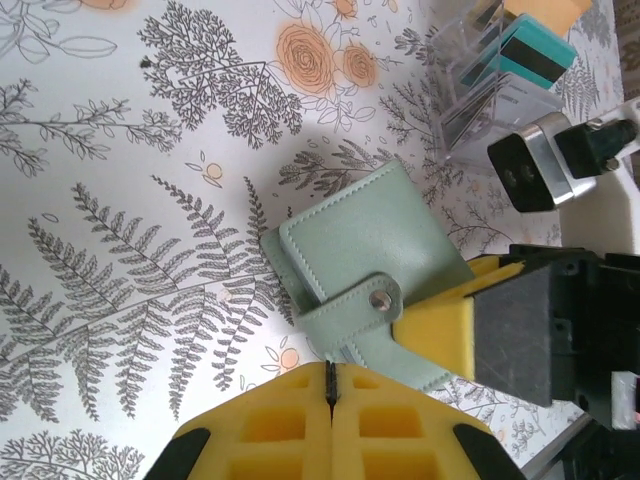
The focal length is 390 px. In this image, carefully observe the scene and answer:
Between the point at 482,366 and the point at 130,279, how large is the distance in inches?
5.77

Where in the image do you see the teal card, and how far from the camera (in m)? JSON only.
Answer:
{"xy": [534, 52], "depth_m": 0.270}

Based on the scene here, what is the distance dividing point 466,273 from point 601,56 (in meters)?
0.549

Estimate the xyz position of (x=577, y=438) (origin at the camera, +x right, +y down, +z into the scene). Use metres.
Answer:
(0.255, 0.198, 0.387)

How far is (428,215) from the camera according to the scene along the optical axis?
0.594 feet

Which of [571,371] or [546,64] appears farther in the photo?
[546,64]

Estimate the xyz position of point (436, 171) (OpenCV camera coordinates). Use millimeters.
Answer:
(83, -51, 286)

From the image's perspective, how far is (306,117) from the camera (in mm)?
217

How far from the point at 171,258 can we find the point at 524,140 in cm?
16.7

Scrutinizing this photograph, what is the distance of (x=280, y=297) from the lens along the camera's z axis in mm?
198

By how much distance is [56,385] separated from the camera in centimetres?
13.9

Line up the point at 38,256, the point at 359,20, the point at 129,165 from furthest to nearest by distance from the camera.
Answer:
1. the point at 359,20
2. the point at 129,165
3. the point at 38,256

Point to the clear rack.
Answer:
(469, 95)

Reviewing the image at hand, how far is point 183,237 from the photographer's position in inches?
6.72

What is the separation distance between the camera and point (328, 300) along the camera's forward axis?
168mm

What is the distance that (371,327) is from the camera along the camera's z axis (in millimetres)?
173

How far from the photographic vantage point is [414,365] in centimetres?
18.2

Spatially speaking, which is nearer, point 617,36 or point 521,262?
point 521,262

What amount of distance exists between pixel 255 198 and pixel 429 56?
0.191 metres
